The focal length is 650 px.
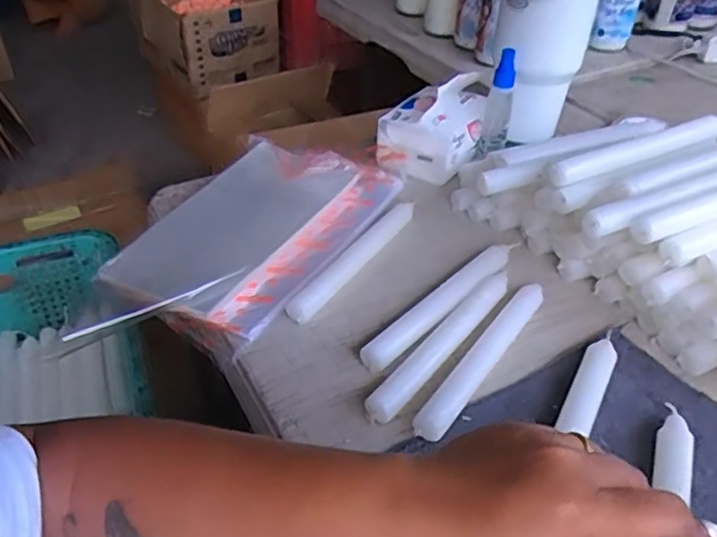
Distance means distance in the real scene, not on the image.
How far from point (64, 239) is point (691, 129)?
75.9 centimetres

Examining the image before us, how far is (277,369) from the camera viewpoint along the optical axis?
496 millimetres

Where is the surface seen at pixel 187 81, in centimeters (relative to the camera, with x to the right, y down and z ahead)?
(-52.2, -57.3, 195.4)

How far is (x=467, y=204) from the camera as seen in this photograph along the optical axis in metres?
0.68

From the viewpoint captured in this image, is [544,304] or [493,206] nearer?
[544,304]

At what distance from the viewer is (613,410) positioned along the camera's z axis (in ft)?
1.57

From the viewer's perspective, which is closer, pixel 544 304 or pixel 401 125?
pixel 544 304

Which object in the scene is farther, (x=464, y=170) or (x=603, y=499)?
(x=464, y=170)

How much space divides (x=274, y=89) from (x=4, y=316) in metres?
0.79

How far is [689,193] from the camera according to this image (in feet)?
1.72

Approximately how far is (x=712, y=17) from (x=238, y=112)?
3.214ft

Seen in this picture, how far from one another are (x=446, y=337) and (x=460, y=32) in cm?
70.8

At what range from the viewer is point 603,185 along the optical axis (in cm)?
56.0

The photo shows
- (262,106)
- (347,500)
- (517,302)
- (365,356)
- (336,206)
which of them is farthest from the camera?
(262,106)

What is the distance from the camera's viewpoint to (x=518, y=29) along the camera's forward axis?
677 millimetres

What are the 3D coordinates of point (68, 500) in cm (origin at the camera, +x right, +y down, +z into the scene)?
(-13.5, 10.8, 29.8)

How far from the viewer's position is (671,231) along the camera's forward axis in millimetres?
497

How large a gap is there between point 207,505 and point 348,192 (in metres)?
0.43

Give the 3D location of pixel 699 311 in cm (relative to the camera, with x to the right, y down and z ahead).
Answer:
(25.5, 3.2, 49.1)

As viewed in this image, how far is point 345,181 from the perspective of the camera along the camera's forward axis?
67.6cm

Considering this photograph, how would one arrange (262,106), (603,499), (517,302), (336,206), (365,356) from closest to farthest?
(603,499) < (365,356) < (517,302) < (336,206) < (262,106)

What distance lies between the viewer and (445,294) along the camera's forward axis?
0.56 meters

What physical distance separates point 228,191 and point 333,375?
0.826 feet
